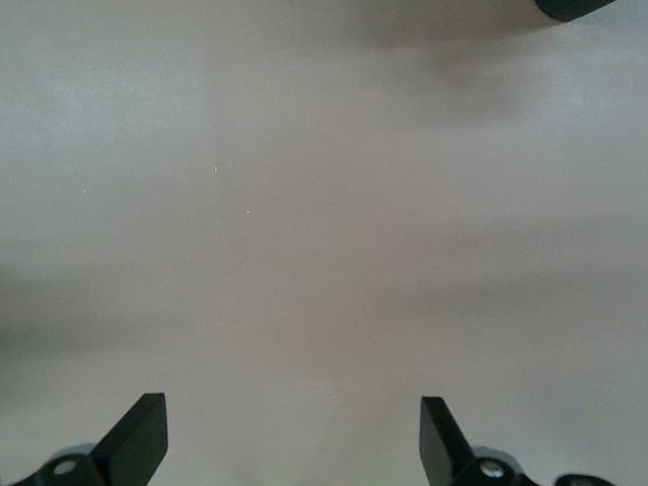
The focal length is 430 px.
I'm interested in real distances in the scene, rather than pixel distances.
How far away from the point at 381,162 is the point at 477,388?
1.199 ft

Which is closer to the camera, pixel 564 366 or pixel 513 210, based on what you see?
pixel 513 210

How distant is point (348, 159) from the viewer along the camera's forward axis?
0.562 meters

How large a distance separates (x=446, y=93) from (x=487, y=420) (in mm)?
483

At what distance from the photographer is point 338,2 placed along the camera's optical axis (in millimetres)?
522

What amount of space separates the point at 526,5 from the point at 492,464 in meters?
0.584

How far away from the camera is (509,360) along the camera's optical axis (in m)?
0.628

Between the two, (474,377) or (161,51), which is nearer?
(161,51)

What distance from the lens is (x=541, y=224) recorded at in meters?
0.585

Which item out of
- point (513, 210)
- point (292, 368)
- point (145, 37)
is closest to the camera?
point (145, 37)

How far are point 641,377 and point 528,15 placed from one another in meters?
0.546

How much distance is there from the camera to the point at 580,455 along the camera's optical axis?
66.7 centimetres

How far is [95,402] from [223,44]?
21.09 inches

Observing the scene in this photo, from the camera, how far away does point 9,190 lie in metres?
0.561

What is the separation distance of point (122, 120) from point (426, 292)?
46.1cm

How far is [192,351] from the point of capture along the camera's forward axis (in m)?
0.616

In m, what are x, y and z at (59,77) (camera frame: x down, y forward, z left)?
(-0.205, 0.533, 0.327)

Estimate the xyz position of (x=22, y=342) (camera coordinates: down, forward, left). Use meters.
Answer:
(0.142, 0.608, 0.429)

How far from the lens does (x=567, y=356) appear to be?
628 mm

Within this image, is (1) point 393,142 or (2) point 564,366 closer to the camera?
(1) point 393,142

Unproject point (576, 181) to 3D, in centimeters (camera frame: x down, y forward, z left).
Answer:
(-8.3, 57.3, -33.7)

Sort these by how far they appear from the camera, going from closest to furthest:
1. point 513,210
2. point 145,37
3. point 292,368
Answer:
point 145,37
point 513,210
point 292,368

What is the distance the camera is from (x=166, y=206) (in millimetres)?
571
